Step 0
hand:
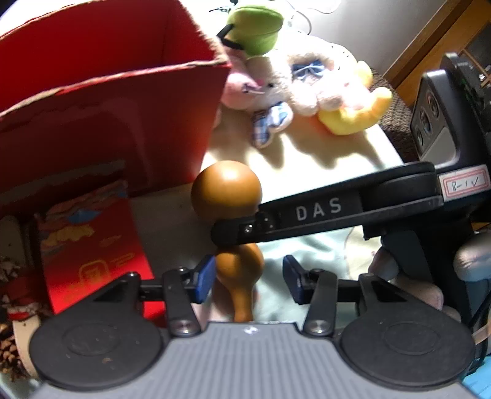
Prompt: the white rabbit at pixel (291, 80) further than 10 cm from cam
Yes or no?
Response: yes

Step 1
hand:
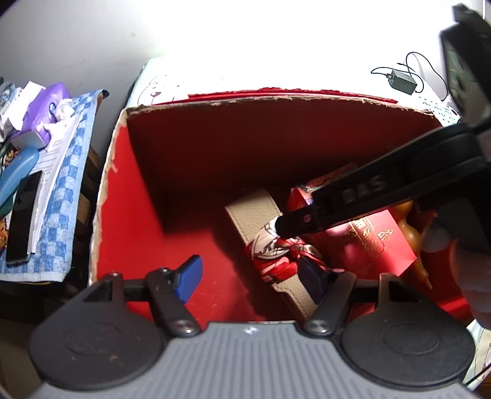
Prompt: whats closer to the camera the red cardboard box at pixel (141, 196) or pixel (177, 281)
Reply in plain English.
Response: Looks like pixel (177, 281).

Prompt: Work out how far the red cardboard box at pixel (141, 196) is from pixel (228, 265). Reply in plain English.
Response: That's roughly 10.8 cm.

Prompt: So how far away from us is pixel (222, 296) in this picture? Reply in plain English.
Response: I'd say 20.7 cm.

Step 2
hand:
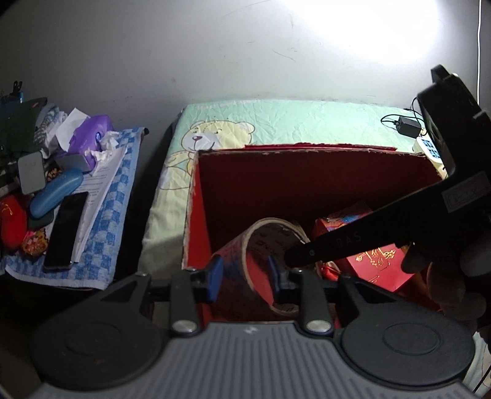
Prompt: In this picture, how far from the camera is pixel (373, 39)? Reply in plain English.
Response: I'd say 44.2 cm.

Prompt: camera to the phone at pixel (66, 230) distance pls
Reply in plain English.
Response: The camera is 31.3 cm from the phone at pixel (66, 230).

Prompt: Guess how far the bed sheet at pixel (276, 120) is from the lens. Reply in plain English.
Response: 51.5 cm or so.

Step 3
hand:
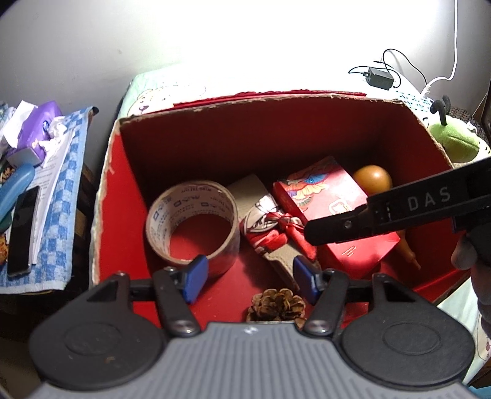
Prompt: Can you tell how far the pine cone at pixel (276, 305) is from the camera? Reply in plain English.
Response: That's 17.7 cm.

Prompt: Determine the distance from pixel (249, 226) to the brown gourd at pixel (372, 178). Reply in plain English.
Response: roughly 15.1 cm

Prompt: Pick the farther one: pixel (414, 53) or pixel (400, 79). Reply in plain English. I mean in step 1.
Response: That's pixel (414, 53).

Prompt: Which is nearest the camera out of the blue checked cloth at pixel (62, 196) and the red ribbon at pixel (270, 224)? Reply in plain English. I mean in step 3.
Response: The red ribbon is closer.

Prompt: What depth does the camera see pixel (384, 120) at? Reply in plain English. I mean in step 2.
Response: Looks like 53.5 cm.

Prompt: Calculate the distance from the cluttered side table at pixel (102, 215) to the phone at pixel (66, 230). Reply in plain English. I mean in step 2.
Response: 8.1 cm or so.

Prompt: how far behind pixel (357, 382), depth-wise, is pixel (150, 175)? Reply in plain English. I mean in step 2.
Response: By about 70.4 cm.

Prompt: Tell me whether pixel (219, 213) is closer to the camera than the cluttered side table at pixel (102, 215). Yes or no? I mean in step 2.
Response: yes

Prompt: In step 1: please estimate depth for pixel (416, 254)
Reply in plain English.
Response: The depth is 20.3 cm.

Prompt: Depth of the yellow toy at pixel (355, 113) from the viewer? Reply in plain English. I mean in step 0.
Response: The yellow toy at pixel (355, 113) sits about 28.2 cm away.

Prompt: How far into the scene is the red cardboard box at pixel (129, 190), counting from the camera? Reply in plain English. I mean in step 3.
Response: About 17.4 cm from the camera.

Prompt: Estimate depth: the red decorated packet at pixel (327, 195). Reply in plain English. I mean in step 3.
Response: About 23.4 cm.

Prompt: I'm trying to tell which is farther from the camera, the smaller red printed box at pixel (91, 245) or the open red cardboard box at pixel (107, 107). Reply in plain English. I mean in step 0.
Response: That would be the smaller red printed box.

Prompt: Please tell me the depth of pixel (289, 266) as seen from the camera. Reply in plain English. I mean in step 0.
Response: 12.6 cm, roughly.

